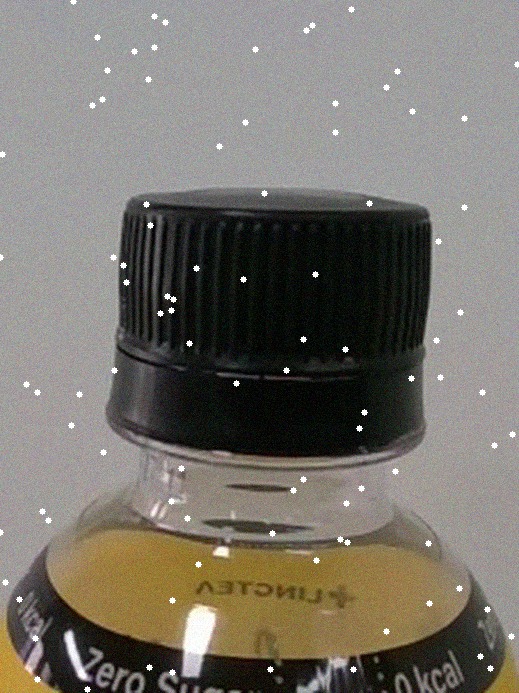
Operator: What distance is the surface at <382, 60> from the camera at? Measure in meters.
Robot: 0.306 meters
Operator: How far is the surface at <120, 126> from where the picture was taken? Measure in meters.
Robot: 0.310 meters
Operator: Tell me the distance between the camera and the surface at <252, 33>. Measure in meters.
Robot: 0.311 meters
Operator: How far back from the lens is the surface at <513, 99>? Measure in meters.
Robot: 0.301 meters
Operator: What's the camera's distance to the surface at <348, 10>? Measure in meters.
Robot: 0.309 meters
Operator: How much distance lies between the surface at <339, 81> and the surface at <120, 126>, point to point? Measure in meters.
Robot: 0.073 meters
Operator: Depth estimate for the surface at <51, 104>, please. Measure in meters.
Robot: 0.312 meters
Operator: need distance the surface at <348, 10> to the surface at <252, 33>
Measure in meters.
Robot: 0.031 meters
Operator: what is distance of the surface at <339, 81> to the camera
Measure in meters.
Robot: 0.306 meters
